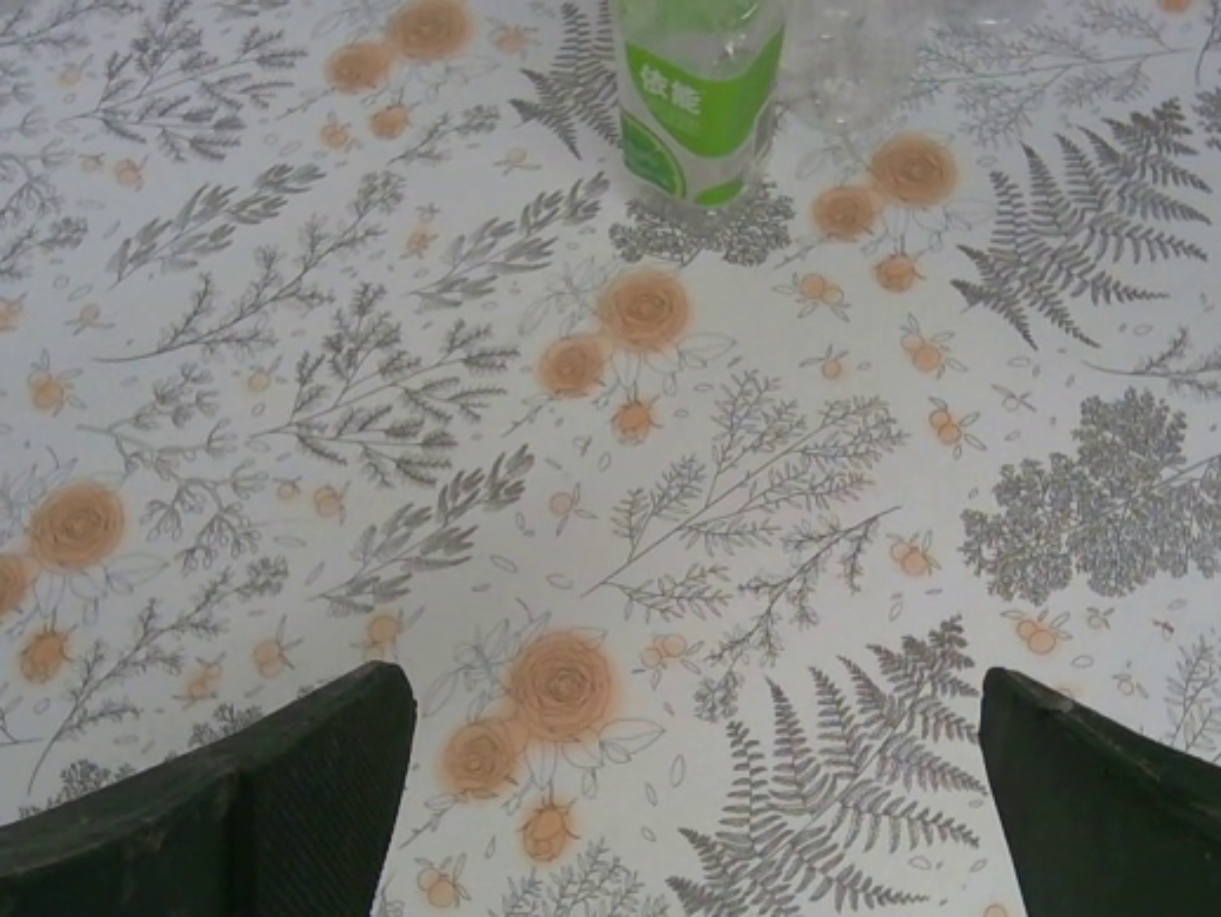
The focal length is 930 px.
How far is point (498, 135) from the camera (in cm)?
44.4
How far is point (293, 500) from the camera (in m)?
0.395
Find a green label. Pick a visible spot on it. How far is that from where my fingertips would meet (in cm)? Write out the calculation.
Where the fingertips would meet: pixel (691, 684), depth ≈ 14.9 cm
Green label: pixel (710, 116), depth ≈ 35.7 cm
Ahead = object depth - fingertip depth = 35.7 - 14.9 = 20.8 cm
Right of the fingertips ≈ 0.9 cm
Down from the fingertips ≈ -19.4 cm
Straight-line distance = sqrt(ahead^2 + right^2 + down^2) = sqrt(20.8^2 + 0.9^2 + (-19.4)^2) = 28.5 cm
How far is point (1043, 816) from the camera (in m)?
0.118
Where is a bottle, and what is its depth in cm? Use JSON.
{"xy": [696, 60], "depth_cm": 33.7}
